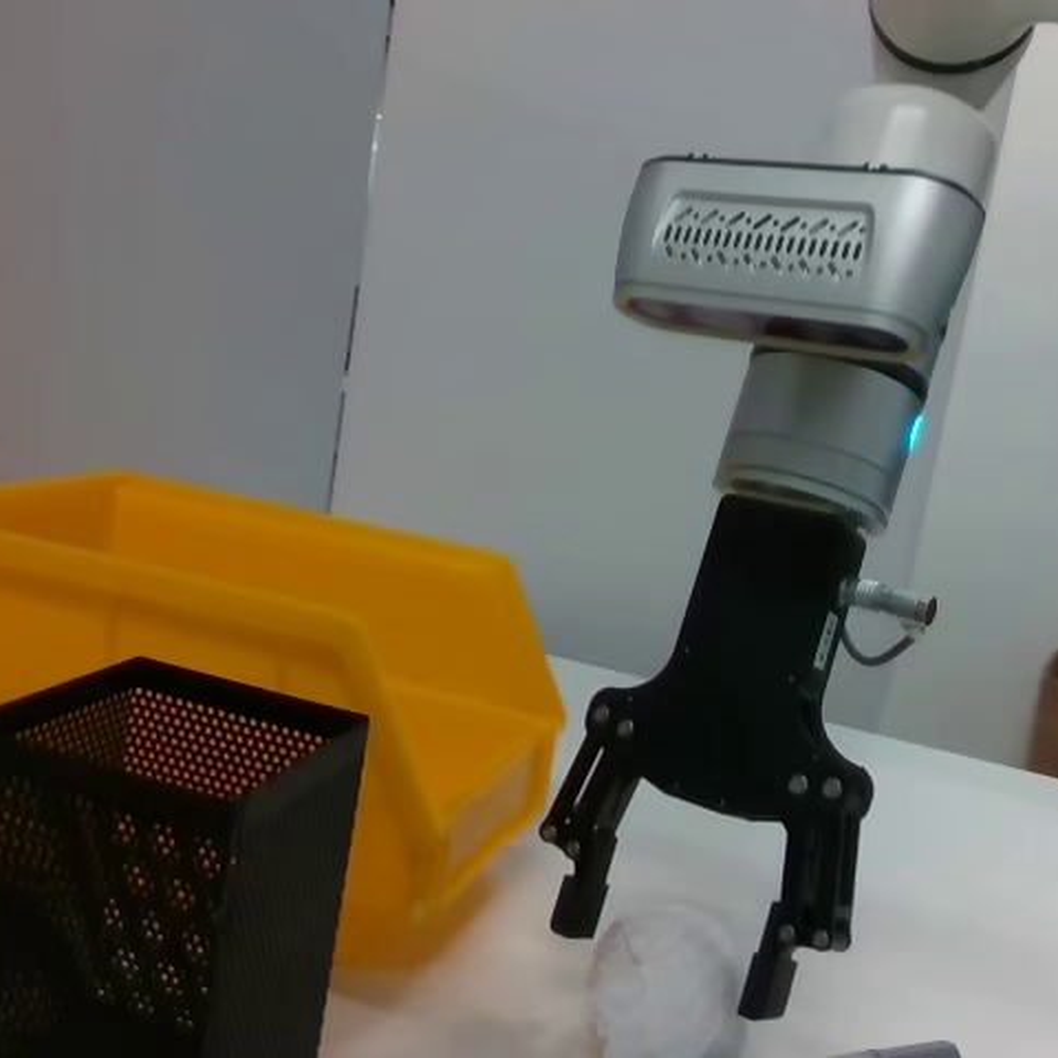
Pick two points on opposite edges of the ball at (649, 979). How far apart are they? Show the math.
Real size ≈ 4.5 cm
Opposite edges: (589, 979), (741, 979)
Size in the image = 741 - 589 = 152 px
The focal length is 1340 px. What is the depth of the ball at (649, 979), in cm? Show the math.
Depth = focal length × real size / size in the image = 1340 × 4.5 / 152 = 39.7 cm
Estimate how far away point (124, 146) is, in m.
0.635
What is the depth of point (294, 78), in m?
0.768
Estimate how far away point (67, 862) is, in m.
0.301
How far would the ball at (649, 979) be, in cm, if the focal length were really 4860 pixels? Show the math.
Depth = focal length × real size / size in the image = 4860 × 4.5 / 152 = 143.9 cm
